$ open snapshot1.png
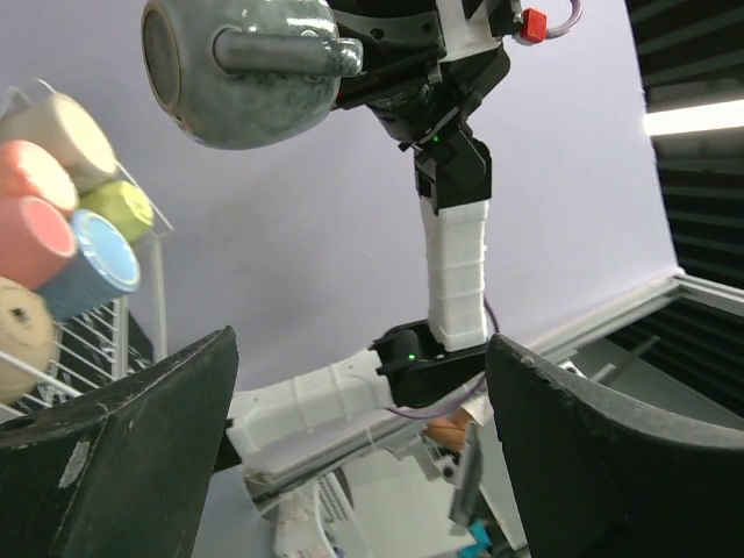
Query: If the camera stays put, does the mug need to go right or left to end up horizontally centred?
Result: Right
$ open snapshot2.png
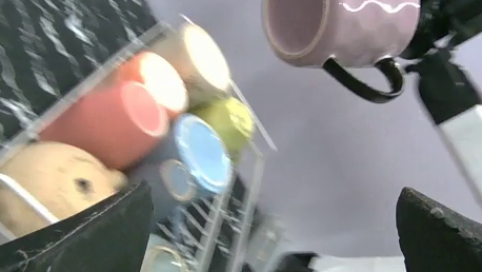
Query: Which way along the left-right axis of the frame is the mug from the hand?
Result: Right
